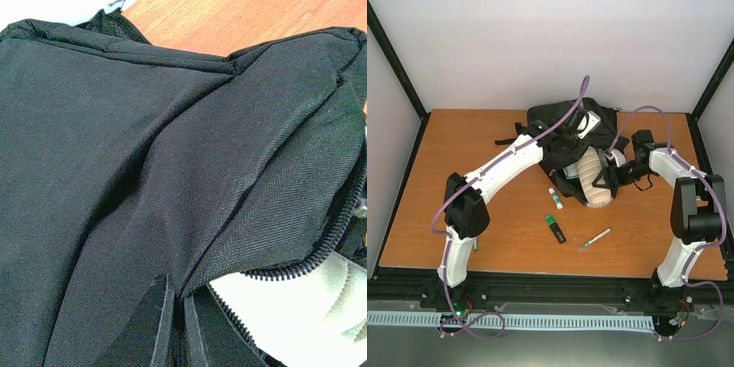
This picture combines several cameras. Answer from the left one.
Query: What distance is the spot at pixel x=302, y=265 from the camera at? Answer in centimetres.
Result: 10.6 centimetres from the camera.
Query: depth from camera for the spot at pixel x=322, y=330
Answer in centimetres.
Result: The depth is 18.3 centimetres.
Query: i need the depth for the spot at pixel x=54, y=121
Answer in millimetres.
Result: 303 millimetres from the camera.
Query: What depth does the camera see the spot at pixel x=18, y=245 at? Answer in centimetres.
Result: The camera is 26.1 centimetres from the spot at pixel x=18, y=245.
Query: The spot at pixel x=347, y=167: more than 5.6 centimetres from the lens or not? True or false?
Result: true
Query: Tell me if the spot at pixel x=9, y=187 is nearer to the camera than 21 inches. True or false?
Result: true
